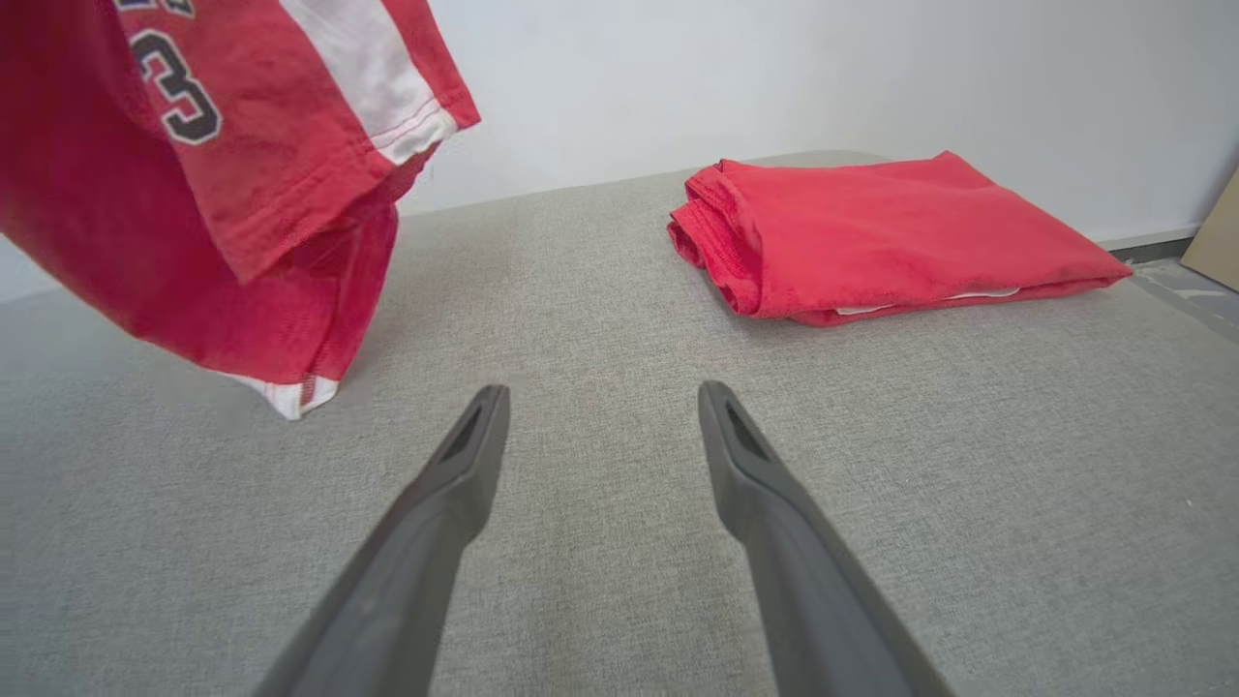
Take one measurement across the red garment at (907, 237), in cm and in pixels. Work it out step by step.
True span ≈ 22.9 cm
Edges: (675, 246), (1078, 232)
Span in pixels = √((1078 - 675)² + (246 - 232)²) = 403 px
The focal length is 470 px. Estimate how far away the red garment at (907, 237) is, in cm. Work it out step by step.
Depth = focal length × true span / span in pixels = 470 × 22.9 / 403 = 26.7 cm
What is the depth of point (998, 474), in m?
0.179
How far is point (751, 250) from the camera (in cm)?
24.7
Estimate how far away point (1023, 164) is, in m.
0.692
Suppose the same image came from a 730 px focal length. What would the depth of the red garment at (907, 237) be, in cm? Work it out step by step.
Depth = focal length × true span / span in pixels = 730 × 22.9 / 403 = 41.5 cm
